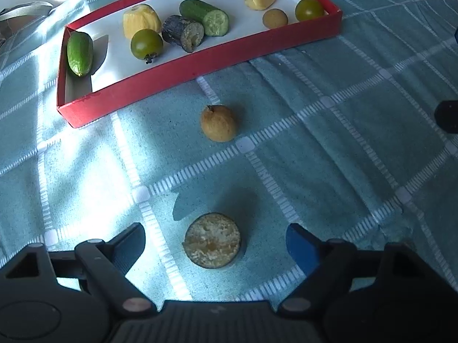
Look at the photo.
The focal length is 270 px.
Provide the 3D position vector of the small brown ball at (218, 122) in the camera's frame, axes x right, y down, z forward, in centimeters.
=> 0.2, -2.9, 20.4
Estimate where the yellow peeled chunk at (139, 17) is relative to the camera in 3D, returning x, y, z in centimeters with axes x right, y down, z forward.
=> -8.9, -16.5, 27.4
